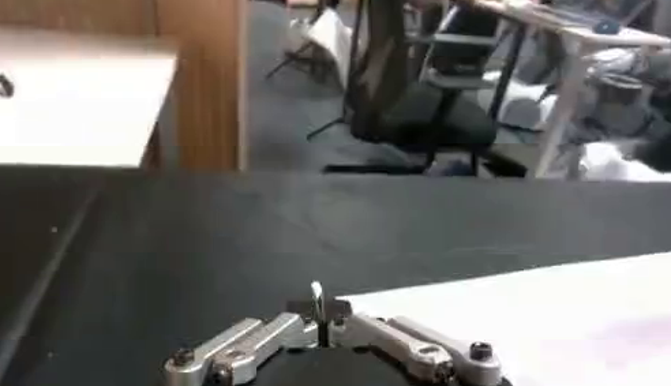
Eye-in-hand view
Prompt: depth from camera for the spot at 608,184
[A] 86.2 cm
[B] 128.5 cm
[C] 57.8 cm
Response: C

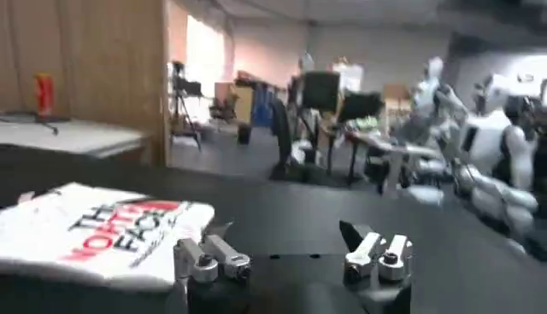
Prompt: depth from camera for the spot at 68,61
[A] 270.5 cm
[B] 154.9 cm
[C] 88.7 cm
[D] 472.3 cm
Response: B

